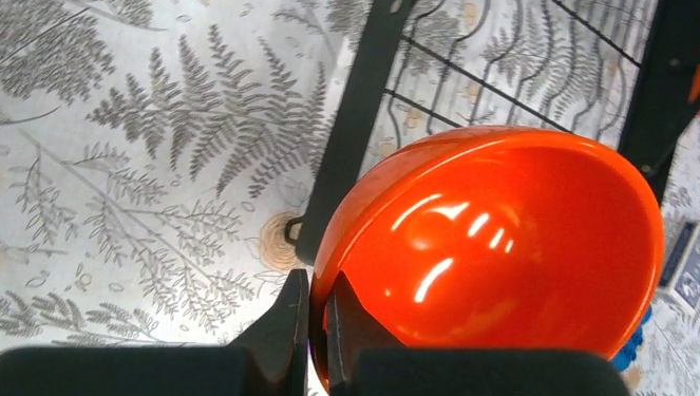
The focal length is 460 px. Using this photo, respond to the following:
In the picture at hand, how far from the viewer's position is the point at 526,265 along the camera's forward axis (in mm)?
172

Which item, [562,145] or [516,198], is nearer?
[562,145]

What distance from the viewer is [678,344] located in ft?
1.789

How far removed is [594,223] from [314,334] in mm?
109

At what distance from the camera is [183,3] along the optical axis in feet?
0.852

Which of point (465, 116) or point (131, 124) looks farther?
point (465, 116)

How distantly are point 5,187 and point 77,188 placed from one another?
33 millimetres

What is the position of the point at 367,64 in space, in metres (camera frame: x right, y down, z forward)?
(0.010, -0.076, 0.263)

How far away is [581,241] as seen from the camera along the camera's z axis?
0.157 metres

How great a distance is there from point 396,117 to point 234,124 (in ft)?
0.391

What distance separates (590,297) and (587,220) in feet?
0.096

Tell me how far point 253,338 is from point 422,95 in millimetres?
288

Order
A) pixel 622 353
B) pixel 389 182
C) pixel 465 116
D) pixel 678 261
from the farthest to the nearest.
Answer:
pixel 678 261, pixel 622 353, pixel 465 116, pixel 389 182

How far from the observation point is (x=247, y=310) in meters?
0.289

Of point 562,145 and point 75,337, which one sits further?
point 75,337

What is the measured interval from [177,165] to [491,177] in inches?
7.21

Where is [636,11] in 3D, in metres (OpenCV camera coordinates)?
(0.276, -0.181, 0.456)

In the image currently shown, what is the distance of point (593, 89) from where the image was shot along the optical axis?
1.432 feet

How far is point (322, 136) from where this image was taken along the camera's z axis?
1.008ft

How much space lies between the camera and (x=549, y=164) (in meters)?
0.144

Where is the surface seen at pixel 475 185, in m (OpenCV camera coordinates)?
(0.044, -0.004, 0.161)

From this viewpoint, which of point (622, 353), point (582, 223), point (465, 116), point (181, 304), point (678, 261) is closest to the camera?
point (582, 223)

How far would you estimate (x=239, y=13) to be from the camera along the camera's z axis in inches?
10.83
